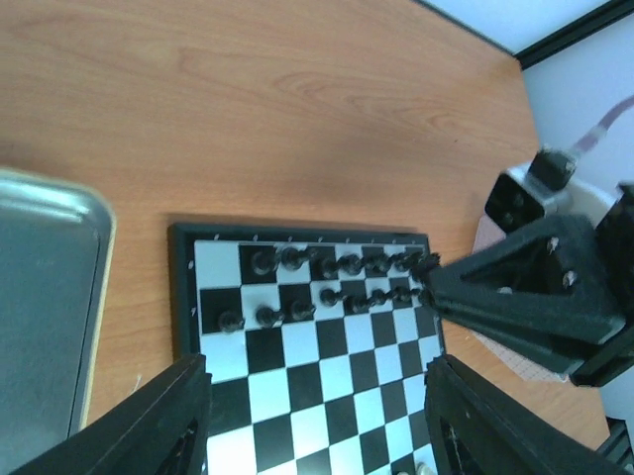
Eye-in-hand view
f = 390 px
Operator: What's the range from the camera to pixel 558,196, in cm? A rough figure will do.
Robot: ~23 centimeters.
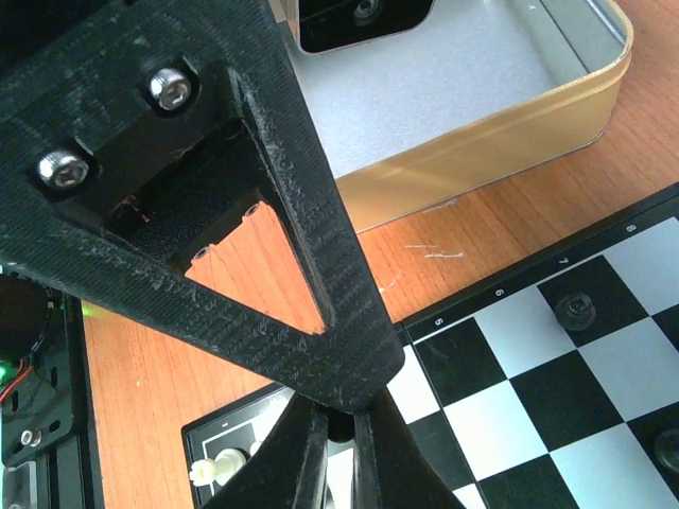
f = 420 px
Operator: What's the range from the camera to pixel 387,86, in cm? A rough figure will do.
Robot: ~28 centimeters.
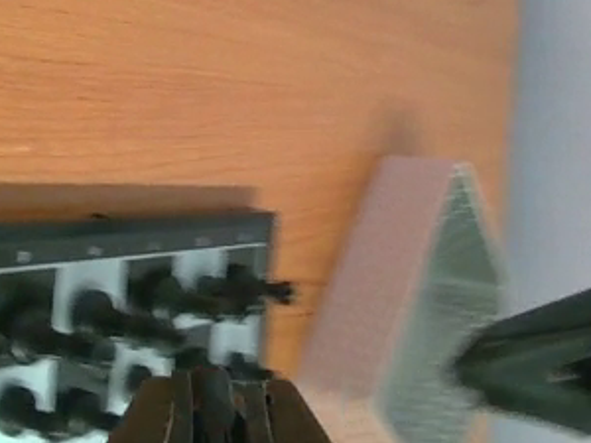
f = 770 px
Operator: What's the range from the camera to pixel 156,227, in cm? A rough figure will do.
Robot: ~30 centimeters.
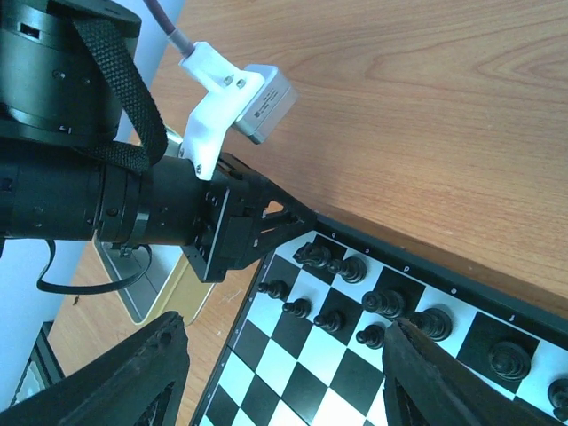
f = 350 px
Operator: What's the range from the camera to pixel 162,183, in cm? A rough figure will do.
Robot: ~19 centimeters.
